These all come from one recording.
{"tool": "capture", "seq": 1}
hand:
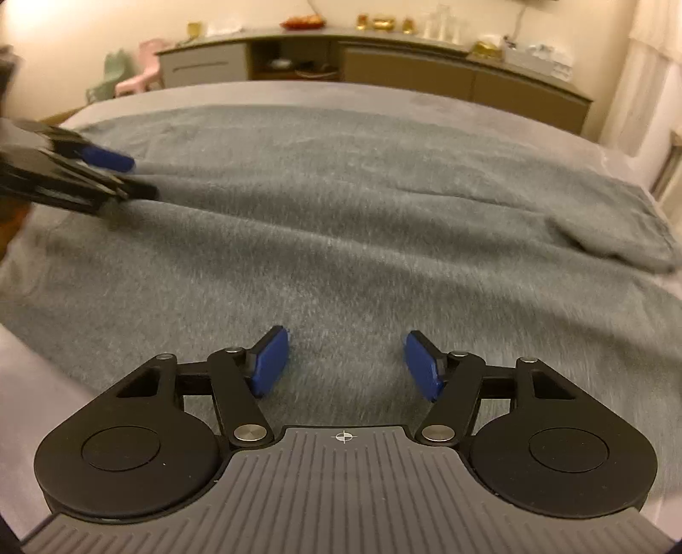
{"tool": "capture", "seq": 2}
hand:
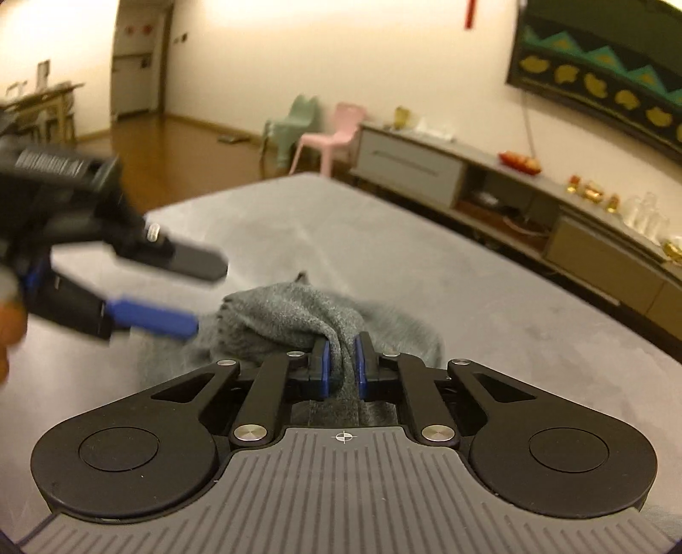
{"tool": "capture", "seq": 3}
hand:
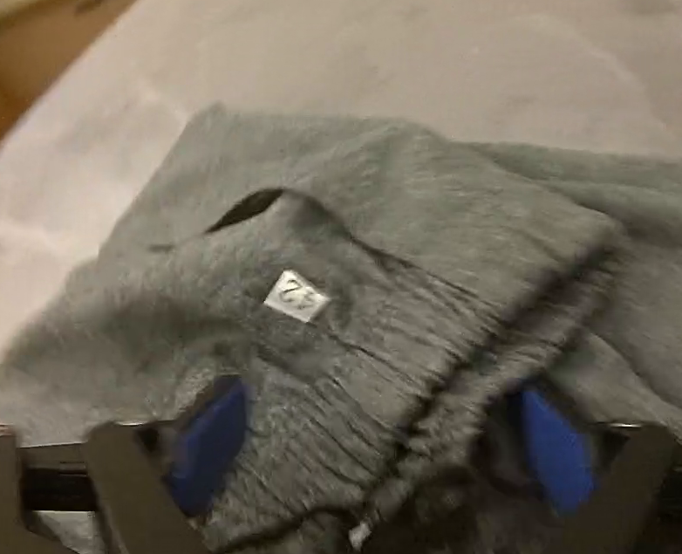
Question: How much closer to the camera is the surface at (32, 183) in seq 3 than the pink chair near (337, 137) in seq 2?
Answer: 1.543 meters

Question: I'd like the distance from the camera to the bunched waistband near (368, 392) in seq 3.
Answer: 0.147 meters

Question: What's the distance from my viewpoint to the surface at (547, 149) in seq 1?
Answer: 0.382 meters

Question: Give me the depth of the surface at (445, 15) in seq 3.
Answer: 0.334 meters

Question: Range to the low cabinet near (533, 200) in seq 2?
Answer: 1.371 meters

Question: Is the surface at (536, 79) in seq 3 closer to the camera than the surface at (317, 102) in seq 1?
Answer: yes

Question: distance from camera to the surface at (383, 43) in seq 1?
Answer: 1.116 meters

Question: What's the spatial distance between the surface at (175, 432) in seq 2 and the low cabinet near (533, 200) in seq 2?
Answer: 1.675 meters

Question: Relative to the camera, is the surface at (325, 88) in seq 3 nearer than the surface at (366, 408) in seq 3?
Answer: no

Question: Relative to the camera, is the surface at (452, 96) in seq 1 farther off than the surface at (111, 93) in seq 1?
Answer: no

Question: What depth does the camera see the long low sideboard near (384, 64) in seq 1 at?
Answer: 1.152 meters

